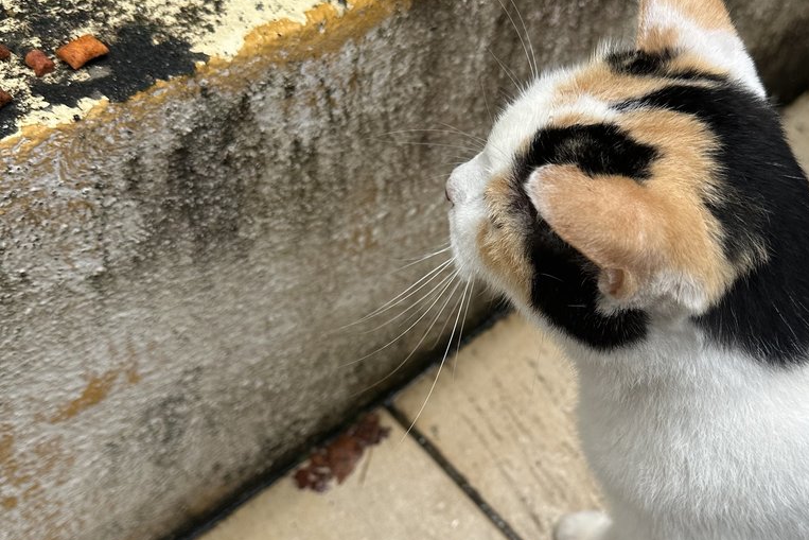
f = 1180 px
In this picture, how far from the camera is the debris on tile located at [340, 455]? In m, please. 0.630 metres.
